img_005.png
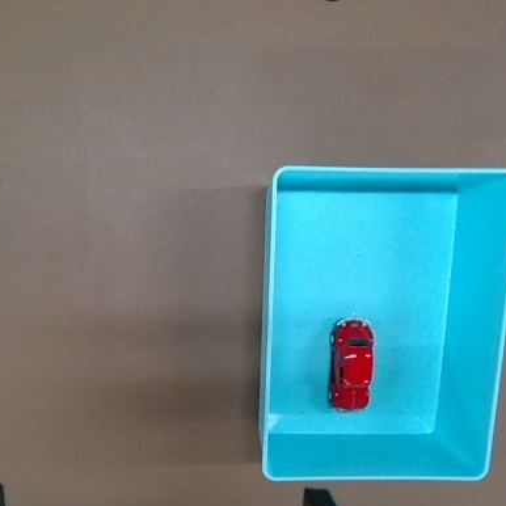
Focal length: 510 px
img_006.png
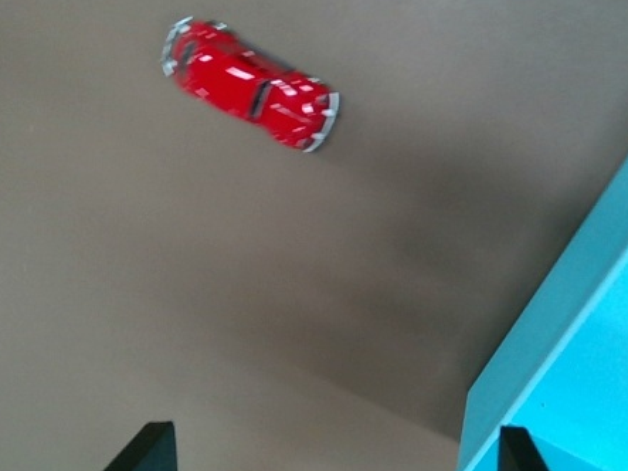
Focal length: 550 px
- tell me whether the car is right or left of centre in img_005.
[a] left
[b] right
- [b] right
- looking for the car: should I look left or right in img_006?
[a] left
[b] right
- [a] left
